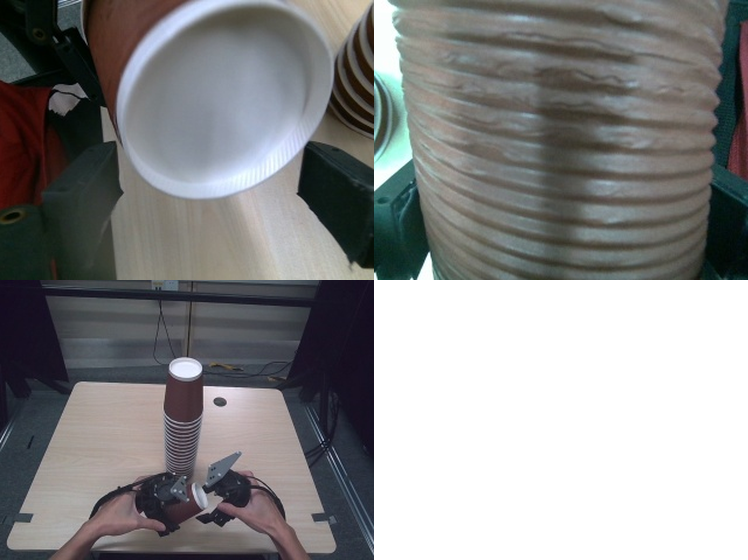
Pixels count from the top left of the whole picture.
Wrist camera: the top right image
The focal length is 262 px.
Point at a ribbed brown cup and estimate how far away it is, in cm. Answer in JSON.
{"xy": [564, 149], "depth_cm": 4.6}
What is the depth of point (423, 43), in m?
0.051
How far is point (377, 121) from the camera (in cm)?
16.1
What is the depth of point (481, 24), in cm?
4.4
